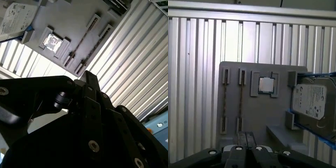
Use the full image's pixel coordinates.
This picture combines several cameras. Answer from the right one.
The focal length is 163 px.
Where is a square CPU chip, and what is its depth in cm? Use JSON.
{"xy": [267, 85], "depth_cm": 36.2}
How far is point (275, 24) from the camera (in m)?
0.378
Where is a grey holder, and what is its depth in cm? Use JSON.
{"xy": [266, 113], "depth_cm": 37.7}
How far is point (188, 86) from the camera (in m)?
0.370
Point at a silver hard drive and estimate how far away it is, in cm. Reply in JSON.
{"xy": [315, 105], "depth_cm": 28.5}
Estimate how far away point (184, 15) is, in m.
0.360
